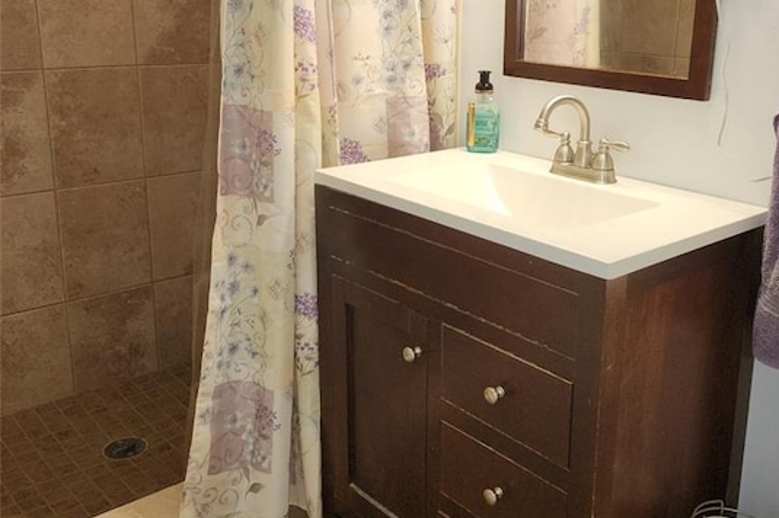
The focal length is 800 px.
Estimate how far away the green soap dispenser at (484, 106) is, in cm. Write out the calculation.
Edge pixels: (483, 70), (482, 153)
Physical size: about 19.3 cm
Apparent size = sqrt((483 - 482)^2 + (153 - 70)^2) = 83 px
Distance = focal length * physical size / apparent size = 800 * 19.3 / 83 = 186.0 cm
